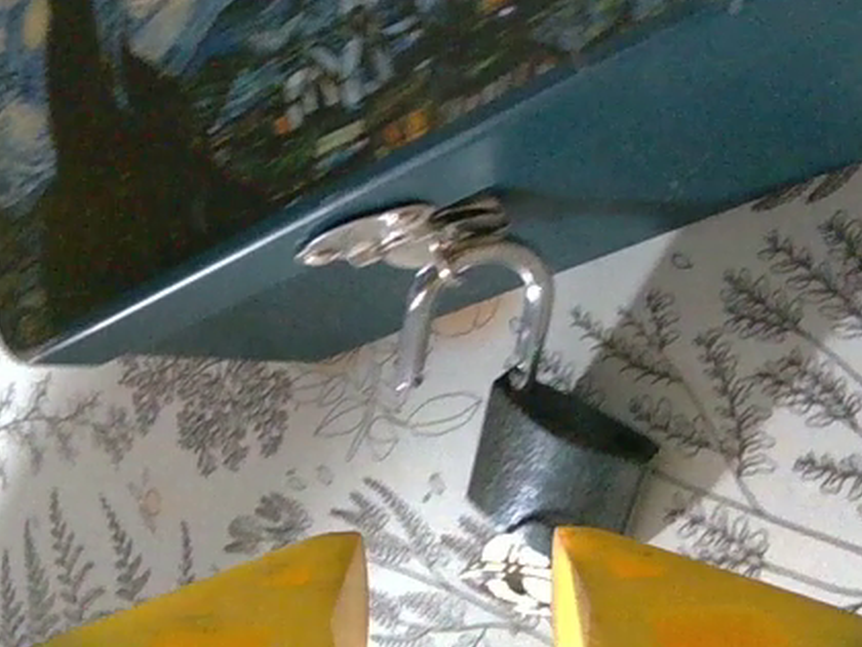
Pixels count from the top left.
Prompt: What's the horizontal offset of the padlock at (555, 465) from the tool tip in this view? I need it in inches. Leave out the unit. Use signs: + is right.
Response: +0.7

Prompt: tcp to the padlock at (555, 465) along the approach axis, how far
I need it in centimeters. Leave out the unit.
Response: 4.3

